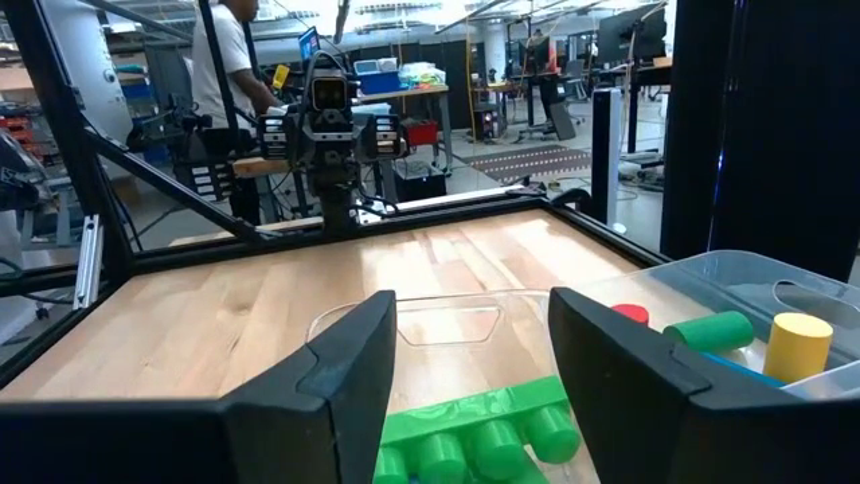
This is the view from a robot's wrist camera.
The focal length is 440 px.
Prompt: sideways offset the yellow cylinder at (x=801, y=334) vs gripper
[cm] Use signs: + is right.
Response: 23.0

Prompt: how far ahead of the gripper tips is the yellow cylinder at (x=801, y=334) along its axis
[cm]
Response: 14.6

